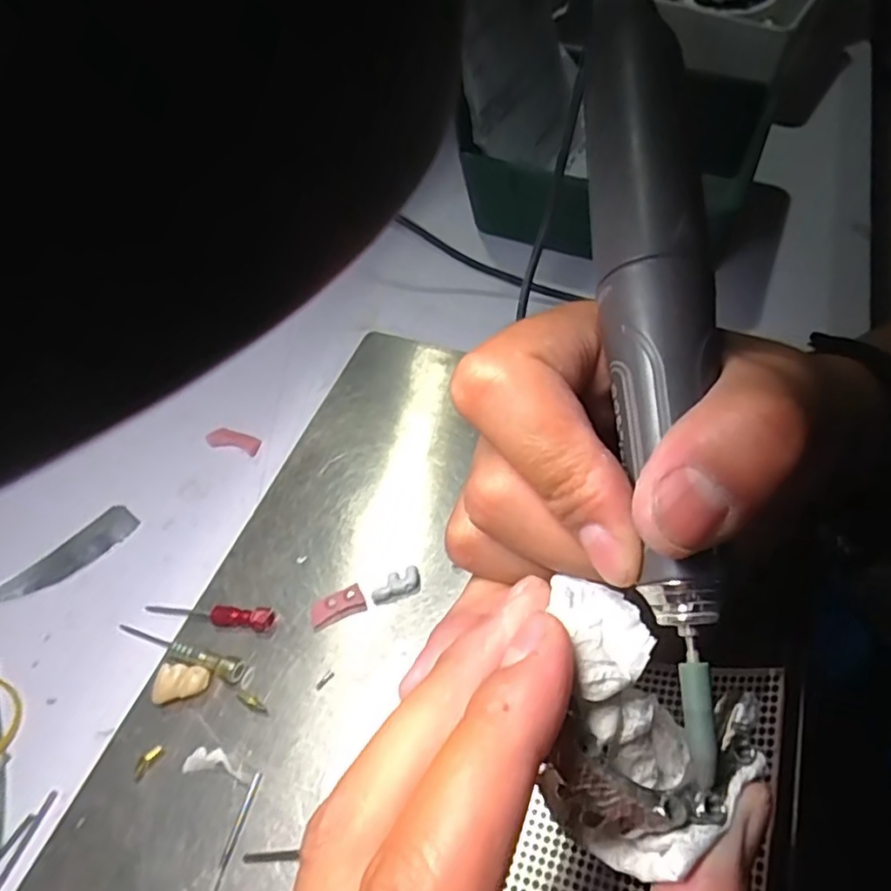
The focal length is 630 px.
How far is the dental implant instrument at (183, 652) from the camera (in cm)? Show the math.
Edges: (121, 624), (240, 682)
Physical size across the line of sight ≈ 5.7 cm
Apparent size = √((240 - 121)² + (682 - 624)²) = 132 px
Depth = focal length × physical size / apparent size = 630 × 5.7 / 132 = 27.2 cm
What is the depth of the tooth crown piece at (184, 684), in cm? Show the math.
Edges: (151, 686), (211, 678)
Physical size across the line of sight ≈ 2.5 cm
Apparent size = √((211 - 151)² + (686 - 678)²) = 61 px
Depth = focal length × physical size / apparent size = 630 × 2.5 / 61 = 25.8 cm
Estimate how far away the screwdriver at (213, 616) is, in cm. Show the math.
Edges: (146, 611), (276, 617)
Physical size across the line of sight ≈ 5.8 cm
Apparent size = √((276 - 146)² + (617 - 611)²) = 130 px
Depth = focal length × physical size / apparent size = 630 × 5.8 / 130 = 28.1 cm
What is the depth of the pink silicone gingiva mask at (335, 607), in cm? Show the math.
Edges: (310, 618), (364, 595)
Physical size across the line of sight ≈ 2.6 cm
Apparent size = √((364 - 310)² + (618 - 595)²) = 59 px
Depth = focal length × physical size / apparent size = 630 × 2.6 / 59 = 27.8 cm
